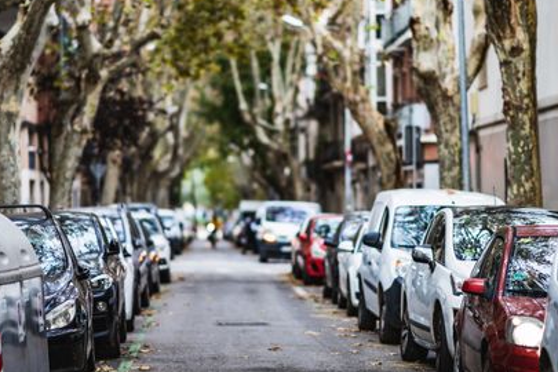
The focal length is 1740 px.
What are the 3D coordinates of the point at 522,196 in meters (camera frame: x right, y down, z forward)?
(3.40, 0.14, 24.33)

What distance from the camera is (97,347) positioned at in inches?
739

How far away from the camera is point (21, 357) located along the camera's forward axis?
37.8 feet

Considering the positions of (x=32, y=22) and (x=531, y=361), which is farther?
(x=32, y=22)

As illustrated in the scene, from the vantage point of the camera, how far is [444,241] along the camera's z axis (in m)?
17.1

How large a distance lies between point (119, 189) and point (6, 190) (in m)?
43.8

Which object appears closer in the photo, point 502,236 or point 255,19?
point 502,236

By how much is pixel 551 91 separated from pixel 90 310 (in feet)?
75.7

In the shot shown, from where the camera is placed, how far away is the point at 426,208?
2152cm

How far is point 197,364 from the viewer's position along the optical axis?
18.1 meters

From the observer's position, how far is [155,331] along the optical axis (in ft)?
76.3

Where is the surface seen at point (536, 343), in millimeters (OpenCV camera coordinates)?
(1796, 1100, 12143)

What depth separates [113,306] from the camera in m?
18.9

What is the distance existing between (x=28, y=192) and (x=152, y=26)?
1427 cm

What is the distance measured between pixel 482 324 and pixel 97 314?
20.8 feet

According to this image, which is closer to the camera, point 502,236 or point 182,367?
point 502,236

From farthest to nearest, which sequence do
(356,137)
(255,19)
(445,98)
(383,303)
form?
(356,137) > (255,19) > (445,98) > (383,303)

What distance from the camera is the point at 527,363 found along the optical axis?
1204cm

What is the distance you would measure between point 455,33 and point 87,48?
1366 cm

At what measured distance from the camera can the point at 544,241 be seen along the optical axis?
45.4ft

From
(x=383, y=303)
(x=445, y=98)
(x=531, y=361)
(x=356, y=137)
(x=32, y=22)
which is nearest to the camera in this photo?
(x=531, y=361)

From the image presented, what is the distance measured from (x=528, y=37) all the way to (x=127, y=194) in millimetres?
52742

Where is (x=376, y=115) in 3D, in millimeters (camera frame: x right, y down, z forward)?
(2312, -1677, 41155)
